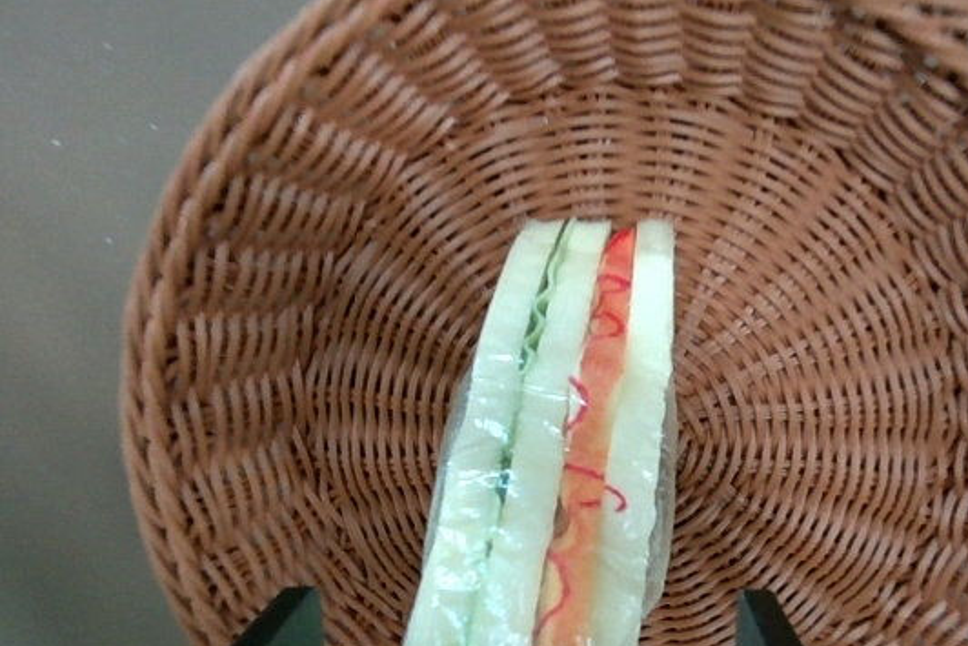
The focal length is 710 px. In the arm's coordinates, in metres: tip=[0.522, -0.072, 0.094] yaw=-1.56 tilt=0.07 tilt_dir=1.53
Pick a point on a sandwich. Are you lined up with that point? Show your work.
Sandwich: pixel (546, 526)
Spot straight below the gripper: (534, 599)
Error right in the picture ≈ 0.004 m
Error up in the picture ≈ 0.019 m
Picture right, in the arm's axes = (cos(yaw), sin(yaw)) = (cos(-1.56), sin(-1.56)) = (0.011, -1.000)
Picture up, in the arm's axes = (-sin(yaw), cos(yaw)) = (1.000, 0.011)
Move = error right × picture right + error up × picture up = 0.004 × (0.011, -1.000) + 0.019 × (1.000, 0.011) = (0.019, -0.004) m
Target = tip + move = (0.522, -0.072) + (0.019, -0.004) = (0.541, -0.076) m
Length of the move = √(0.019² + (-0.004)²) = 0.019 m
Lined up (within 0.02 m)? 0.019 < 0.02, so yes
